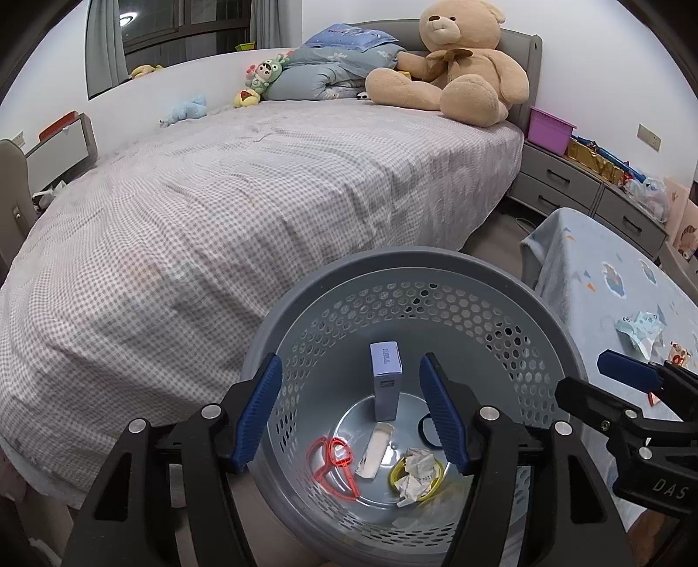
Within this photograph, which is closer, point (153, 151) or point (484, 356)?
point (484, 356)

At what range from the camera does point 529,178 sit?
40.37 inches

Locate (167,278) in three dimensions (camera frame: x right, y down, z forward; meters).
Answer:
(-0.159, -0.017, 0.194)

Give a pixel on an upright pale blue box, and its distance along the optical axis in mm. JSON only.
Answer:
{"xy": [386, 375], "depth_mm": 281}

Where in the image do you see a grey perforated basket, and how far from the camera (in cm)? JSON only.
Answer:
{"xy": [392, 266], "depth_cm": 25.0}

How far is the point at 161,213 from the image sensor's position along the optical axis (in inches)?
8.66

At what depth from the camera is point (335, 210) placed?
0.31m

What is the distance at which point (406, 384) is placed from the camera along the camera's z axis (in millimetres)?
385

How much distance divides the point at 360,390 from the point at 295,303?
0.714 ft

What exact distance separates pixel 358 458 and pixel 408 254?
0.29 metres

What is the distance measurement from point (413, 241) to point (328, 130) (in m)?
0.26

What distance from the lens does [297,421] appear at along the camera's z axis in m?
0.23

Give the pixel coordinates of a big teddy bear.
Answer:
(458, 61)

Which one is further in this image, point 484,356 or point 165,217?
point 484,356

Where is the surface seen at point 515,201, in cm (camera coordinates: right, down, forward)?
(92.9, -54.5, 123.7)

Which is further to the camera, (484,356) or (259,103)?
(259,103)

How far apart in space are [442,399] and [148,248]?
0.854ft

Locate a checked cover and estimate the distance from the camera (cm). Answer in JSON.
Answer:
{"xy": [240, 192], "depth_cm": 26.1}

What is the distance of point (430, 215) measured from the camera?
1.616 ft

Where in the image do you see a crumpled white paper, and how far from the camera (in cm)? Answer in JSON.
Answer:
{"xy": [414, 473], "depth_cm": 28.2}

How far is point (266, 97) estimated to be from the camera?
1.16 meters

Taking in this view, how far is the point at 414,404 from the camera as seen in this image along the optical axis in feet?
1.29
